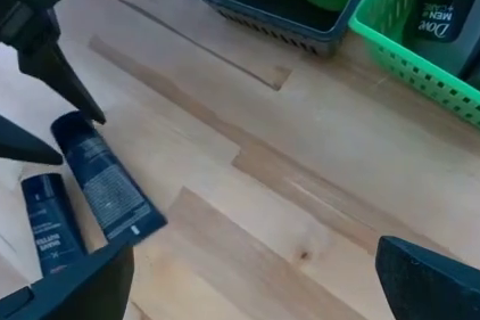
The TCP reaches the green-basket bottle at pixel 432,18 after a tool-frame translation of nine centimetres to the right, seven centimetres up and ten centimetres forward.
